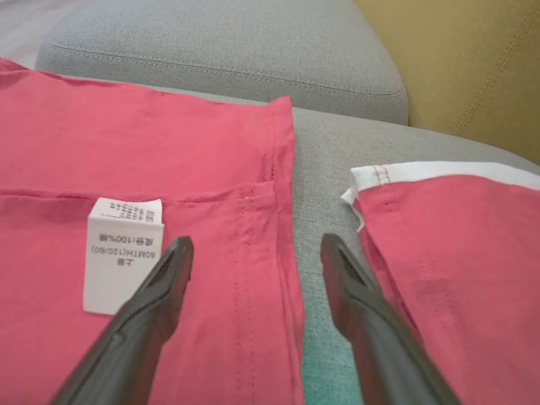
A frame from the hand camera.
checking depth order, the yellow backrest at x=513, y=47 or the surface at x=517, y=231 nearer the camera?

the surface at x=517, y=231

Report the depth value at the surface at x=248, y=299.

roughly 11.3 centimetres

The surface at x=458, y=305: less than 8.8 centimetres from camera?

no

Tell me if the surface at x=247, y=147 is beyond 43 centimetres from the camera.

no

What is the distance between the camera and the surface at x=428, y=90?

roughly 47.3 centimetres

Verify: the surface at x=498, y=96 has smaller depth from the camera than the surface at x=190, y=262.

no

